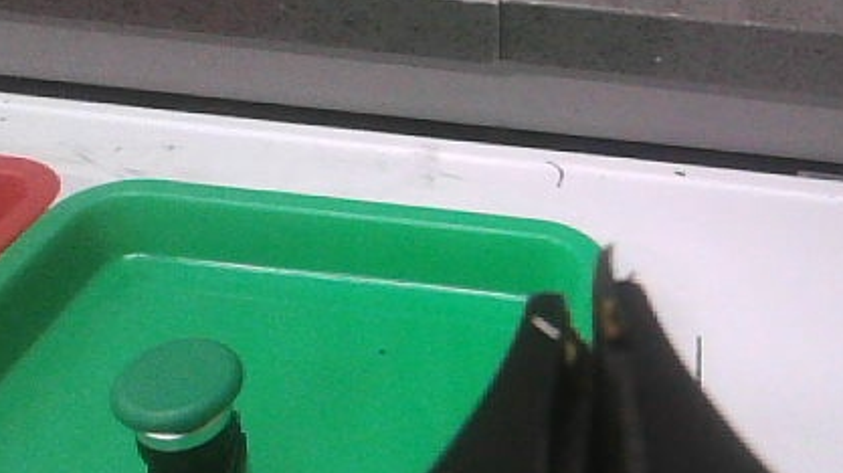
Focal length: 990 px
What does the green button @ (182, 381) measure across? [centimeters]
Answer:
3.6 cm.
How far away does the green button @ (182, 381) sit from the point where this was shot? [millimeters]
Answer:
302 mm.
